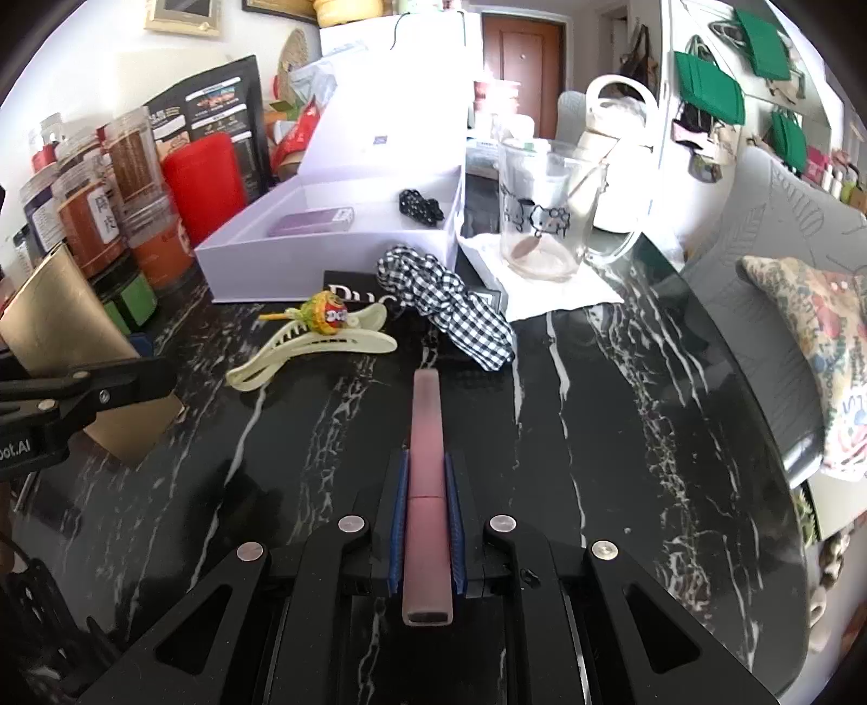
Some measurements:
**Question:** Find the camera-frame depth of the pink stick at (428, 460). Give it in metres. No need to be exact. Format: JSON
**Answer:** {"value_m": 0.12}

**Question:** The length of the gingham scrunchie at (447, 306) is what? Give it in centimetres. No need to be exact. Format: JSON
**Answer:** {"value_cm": 9}

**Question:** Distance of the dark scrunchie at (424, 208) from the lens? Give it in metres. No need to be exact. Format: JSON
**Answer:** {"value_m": 0.32}

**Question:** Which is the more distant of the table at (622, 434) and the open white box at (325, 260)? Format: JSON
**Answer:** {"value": "open white box"}

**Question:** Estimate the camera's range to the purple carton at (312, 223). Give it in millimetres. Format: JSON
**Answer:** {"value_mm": 322}

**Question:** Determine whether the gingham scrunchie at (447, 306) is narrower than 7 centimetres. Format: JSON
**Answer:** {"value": true}

